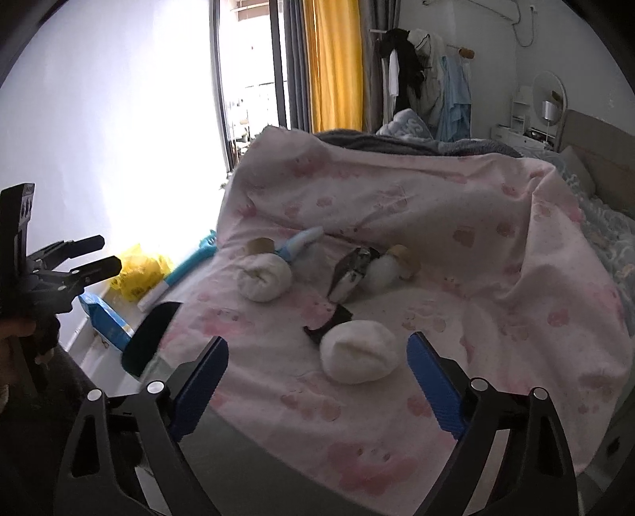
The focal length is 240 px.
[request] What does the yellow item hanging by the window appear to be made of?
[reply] It appears to be made of fabric.
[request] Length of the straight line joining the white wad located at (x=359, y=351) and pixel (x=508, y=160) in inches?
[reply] 15
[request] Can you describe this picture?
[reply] Black gripper jaws reach toward a bed covered with a pink patterned sheet, where a few white bundles and small objects lie, with curtains and hanging clothes behind.
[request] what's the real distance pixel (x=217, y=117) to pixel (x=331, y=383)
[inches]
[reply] 99
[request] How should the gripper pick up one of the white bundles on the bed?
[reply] Close the jaws gently around its rounded part, since it looks soft and could be squashed.
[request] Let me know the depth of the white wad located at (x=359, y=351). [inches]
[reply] 7
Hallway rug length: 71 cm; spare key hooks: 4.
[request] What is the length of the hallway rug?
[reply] 71 cm
